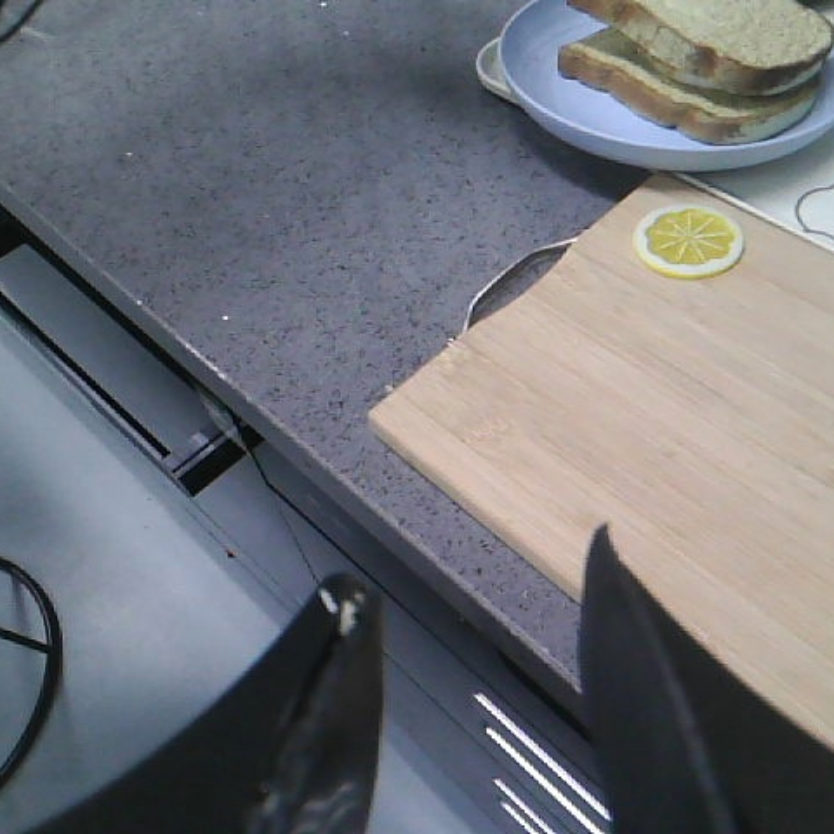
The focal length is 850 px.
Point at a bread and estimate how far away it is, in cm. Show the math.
Pixel: (608, 61)
Edge pixels: (559, 62), (799, 118)
Size in the image = sqrt((799 - 559)^2 + (118 - 62)^2) = 246 px
Actual size: about 15.6 cm
Distance from the camera = focal length * actual size / size in the image = 850 * 15.6 / 246 = 53.9 cm
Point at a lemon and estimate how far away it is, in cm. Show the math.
Pixel: (685, 242)
Edge pixels: (635, 242), (742, 242)
Size in the image = 742 - 635 = 107 px
Actual size: about 5.7 cm
Distance from the camera = focal length * actual size / size in the image = 850 * 5.7 / 107 = 45.3 cm
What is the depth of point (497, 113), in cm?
58.5
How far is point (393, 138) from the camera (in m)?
0.578
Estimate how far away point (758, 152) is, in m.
0.487
